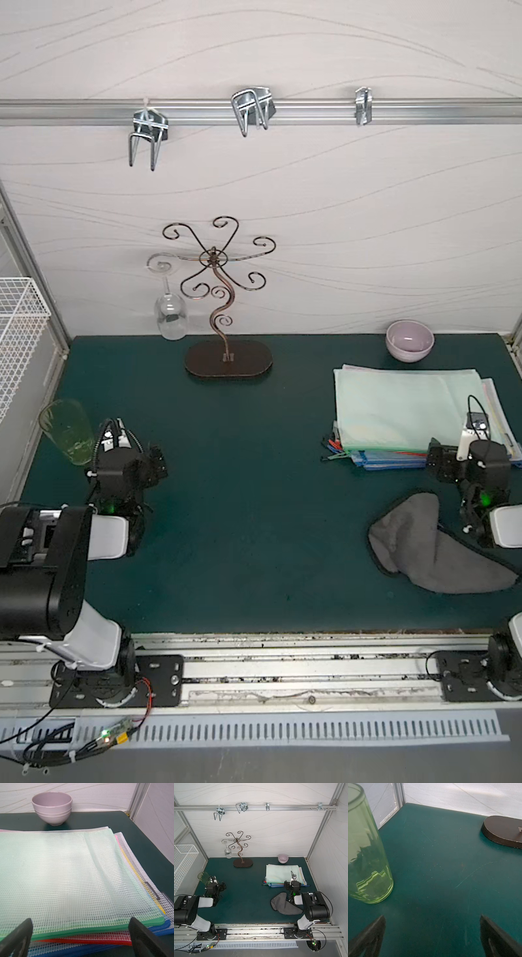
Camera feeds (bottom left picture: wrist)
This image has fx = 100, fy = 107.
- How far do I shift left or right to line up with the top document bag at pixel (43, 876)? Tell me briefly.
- Maybe 7.4 centimetres left.
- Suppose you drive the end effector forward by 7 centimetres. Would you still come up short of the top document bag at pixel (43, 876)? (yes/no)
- yes
